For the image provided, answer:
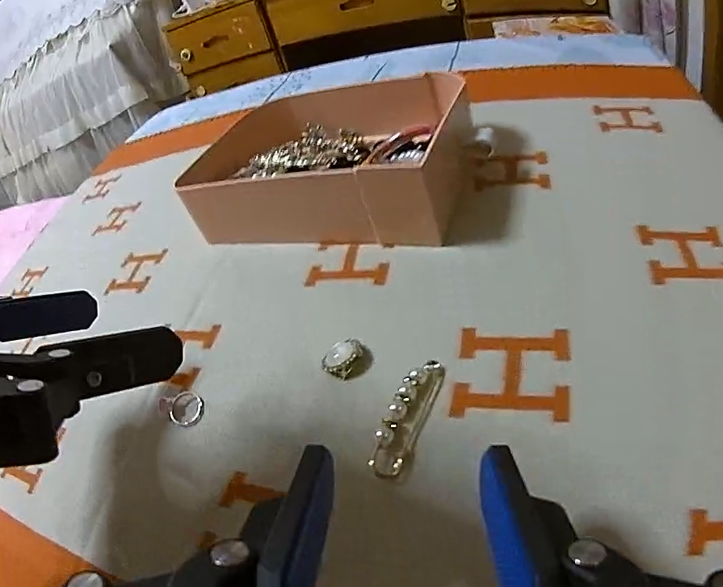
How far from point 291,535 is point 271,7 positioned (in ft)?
4.314

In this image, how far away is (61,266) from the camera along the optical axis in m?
0.394

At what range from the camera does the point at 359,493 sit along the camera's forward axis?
168 millimetres

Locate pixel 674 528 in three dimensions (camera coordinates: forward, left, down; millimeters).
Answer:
(121, -99, 74)

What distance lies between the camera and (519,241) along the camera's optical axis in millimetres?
238

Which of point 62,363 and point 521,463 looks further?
point 521,463

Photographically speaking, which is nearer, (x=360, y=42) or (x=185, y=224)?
(x=185, y=224)

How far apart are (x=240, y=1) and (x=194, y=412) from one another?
1.242 meters

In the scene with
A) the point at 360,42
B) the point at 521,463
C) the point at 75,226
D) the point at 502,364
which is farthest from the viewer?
the point at 360,42

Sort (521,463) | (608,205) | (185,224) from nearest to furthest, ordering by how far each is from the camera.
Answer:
(521,463) < (608,205) < (185,224)

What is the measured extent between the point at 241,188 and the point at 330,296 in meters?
0.085

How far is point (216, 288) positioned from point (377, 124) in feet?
0.561

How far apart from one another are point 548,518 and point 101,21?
1676 mm

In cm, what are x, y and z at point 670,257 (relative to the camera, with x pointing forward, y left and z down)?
(20.1, -14.6, -2.0)

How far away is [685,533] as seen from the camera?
0.389 ft

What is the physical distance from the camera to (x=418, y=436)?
0.581 feet

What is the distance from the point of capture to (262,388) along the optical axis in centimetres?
21.8

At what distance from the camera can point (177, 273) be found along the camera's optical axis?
31.2cm

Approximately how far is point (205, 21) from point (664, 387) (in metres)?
1.404

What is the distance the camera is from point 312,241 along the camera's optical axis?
0.936ft

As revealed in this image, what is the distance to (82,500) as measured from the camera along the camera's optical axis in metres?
0.200

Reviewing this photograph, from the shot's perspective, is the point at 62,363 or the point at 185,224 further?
the point at 185,224

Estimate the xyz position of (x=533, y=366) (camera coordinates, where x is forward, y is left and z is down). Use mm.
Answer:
(184, -67, 28)
